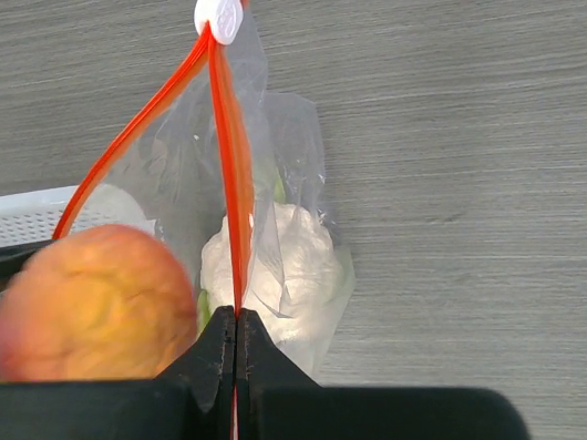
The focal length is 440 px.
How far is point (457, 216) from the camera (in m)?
0.349
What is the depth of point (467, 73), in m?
0.341
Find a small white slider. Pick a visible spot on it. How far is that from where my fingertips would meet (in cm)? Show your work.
Where the fingertips would meet: pixel (238, 318), depth ≈ 14.9 cm
Small white slider: pixel (224, 27), depth ≈ 14.2 cm
Forward = object depth - fingertip depth = 14.2 - 14.9 = -0.7 cm
Right of the fingertips ≈ -0.5 cm
Down from the fingertips ≈ -9.6 cm
Total distance = √(forward² + right² + down²) = √((-0.7)² + (-0.5)² + (-9.6)²) = 9.6 cm
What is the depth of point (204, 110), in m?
0.387
